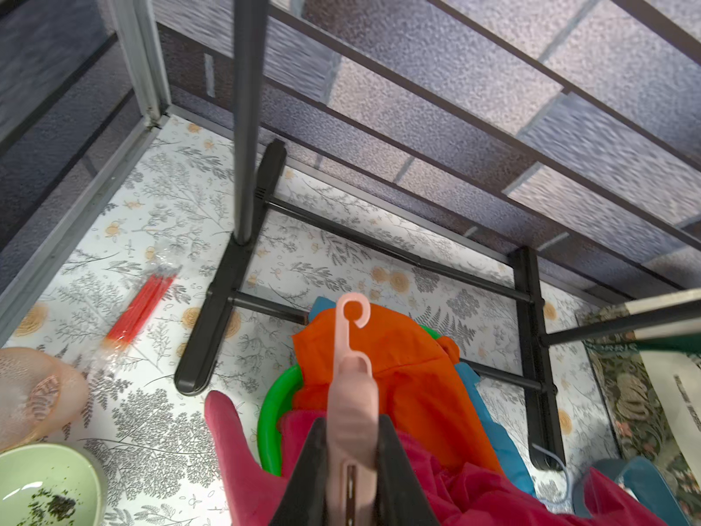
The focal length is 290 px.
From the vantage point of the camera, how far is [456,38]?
0.36 meters

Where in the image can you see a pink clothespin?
[350, 364]

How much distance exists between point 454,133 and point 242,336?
0.43 m

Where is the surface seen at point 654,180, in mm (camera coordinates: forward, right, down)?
(471, 479, -122)

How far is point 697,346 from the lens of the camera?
48.9cm

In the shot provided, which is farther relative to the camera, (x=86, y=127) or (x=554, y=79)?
(x=86, y=127)

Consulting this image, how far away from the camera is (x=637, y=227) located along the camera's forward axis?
554 mm

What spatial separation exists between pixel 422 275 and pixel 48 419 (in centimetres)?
51.2

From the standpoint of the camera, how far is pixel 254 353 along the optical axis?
40.8 cm

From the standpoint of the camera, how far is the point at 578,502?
48.8 centimetres

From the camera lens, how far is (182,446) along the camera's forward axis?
0.34 m

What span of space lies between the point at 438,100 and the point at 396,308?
31.1 cm

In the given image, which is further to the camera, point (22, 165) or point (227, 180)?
point (227, 180)

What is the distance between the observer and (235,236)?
0.40 m

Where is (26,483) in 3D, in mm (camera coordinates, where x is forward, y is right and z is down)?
(278, -309, 197)

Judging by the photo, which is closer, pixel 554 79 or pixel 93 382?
pixel 93 382

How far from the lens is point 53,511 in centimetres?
28.4

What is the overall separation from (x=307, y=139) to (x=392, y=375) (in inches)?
15.96
